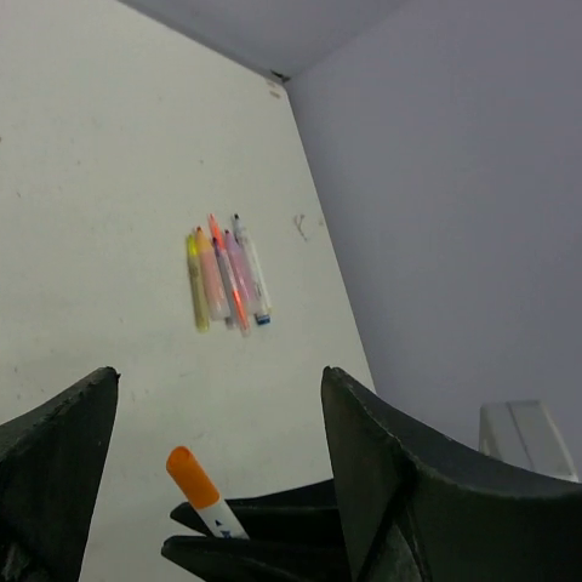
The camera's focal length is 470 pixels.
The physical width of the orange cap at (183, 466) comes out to 12 millimeters.
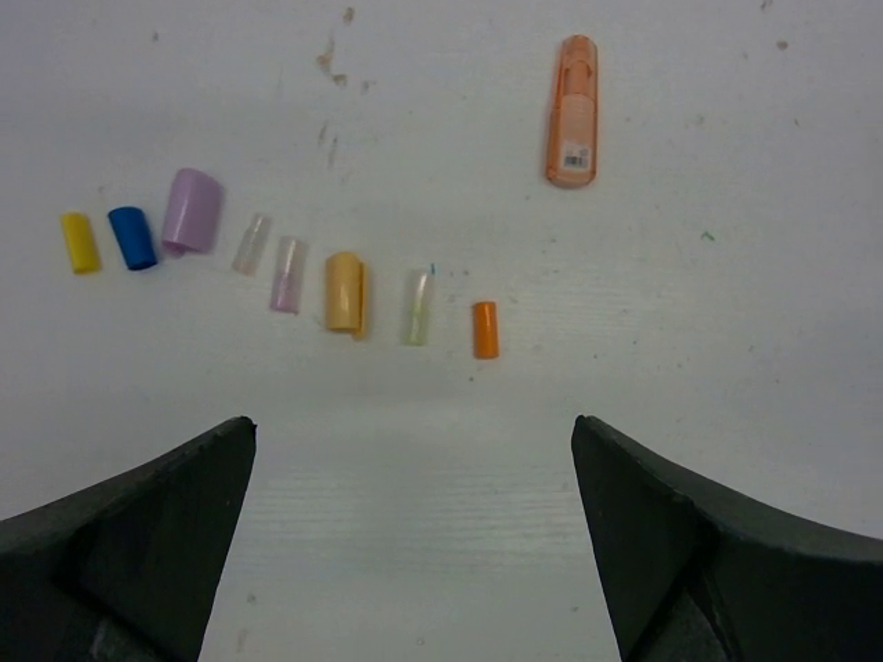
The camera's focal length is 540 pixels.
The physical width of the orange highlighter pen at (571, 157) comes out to 24 millimeters.
